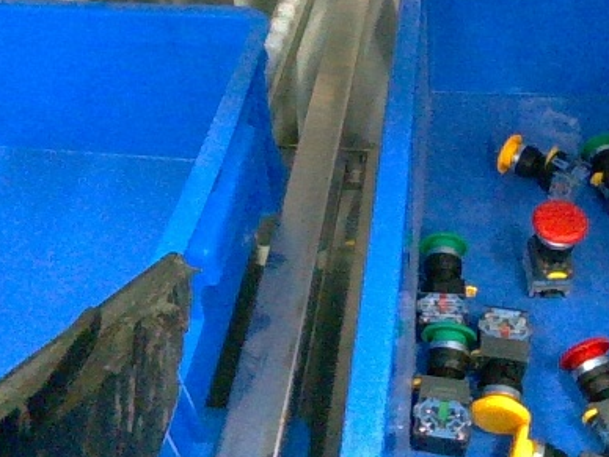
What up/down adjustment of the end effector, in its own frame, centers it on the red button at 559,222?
Down: 0.221 metres.
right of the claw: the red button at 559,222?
Yes.
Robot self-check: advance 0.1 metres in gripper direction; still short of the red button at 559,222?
Yes.
